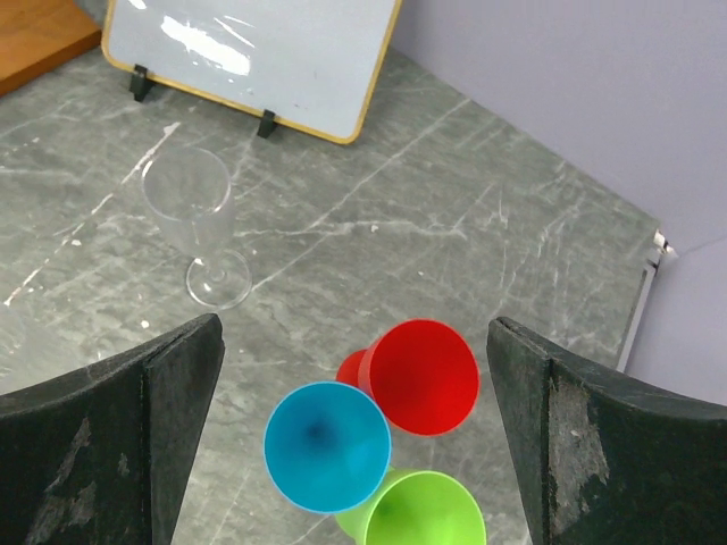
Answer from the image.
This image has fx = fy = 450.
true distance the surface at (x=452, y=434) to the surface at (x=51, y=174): 51 centimetres
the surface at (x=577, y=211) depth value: 61 centimetres
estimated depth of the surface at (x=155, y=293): 45 centimetres
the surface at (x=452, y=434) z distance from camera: 48 centimetres
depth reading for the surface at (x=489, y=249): 56 centimetres
